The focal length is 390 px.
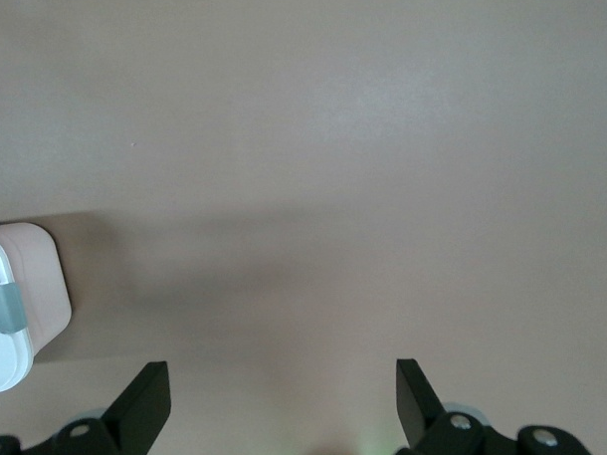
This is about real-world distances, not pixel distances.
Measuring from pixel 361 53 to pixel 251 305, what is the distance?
43.1 cm

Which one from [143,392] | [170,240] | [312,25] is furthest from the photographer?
[170,240]

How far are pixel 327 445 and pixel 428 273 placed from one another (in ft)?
1.203

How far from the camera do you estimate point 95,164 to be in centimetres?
61.2

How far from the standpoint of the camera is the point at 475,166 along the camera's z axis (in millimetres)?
585

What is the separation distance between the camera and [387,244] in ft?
2.021

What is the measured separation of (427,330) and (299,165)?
346 mm

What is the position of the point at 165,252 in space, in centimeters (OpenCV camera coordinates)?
(-22.7, 4.1, 63.6)

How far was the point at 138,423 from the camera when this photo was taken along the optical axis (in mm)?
128

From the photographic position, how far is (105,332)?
671 millimetres

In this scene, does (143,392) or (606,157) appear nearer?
(143,392)

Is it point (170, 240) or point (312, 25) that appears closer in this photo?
point (312, 25)

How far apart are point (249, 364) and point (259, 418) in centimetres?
10.8

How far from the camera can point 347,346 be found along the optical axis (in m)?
0.655

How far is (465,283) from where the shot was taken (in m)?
0.623

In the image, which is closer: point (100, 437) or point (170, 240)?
point (100, 437)

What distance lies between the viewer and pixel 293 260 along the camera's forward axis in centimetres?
62.9

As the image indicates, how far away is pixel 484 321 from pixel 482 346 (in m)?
0.047

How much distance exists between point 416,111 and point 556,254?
1.060 ft

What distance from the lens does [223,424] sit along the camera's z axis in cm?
69.7

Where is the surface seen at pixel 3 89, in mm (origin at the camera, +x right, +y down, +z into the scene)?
(-463, -214, 596)

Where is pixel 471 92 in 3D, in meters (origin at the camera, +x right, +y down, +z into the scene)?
(0.249, -0.201, 0.564)

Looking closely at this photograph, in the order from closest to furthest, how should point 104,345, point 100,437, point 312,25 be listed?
1. point 100,437
2. point 312,25
3. point 104,345
